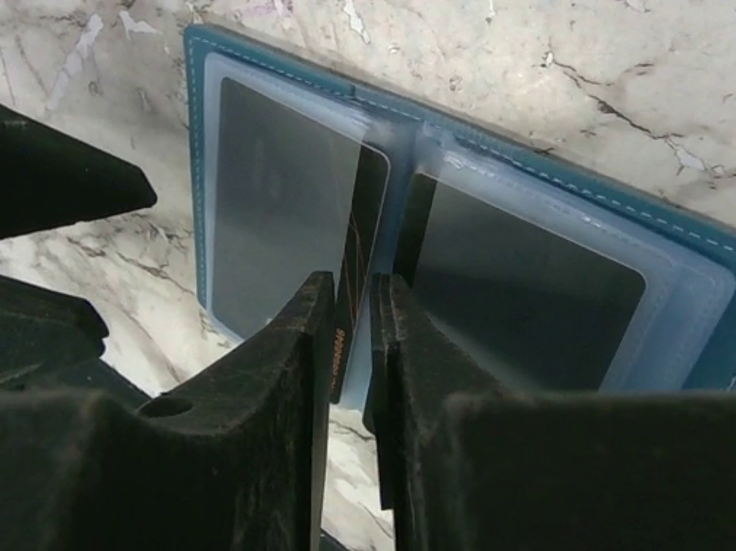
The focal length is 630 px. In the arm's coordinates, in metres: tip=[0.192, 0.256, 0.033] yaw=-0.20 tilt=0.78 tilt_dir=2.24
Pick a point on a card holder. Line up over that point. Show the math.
Card holder: pixel (677, 322)
Where the gripper would land: (407, 250)
Gap right in the picture: about 0.068 m
Gap up in the picture: about 0.009 m (as if seen from straight overhead; perspective puts the point's pixel below the landing spot)
Picture right, in the arm's axes = (cos(yaw), sin(yaw)) = (cos(-0.20), sin(-0.20)) = (0.980, -0.199)
Picture up, in the arm's axes = (-sin(yaw), cos(yaw)) = (0.199, 0.980)
Move = gap right * picture right + gap up * picture up = 0.068 * (0.980, -0.199) + 0.009 * (0.199, 0.980) = (0.068, -0.005) m
New position = tip + move = (0.192, 0.256) + (0.068, -0.005) = (0.260, 0.251) m
Length of the move = sqrt(0.068^2 + (-0.005)^2) = 0.068 m
Already lined up (within 0.02 m)? 0.068 >= 0.02, so no
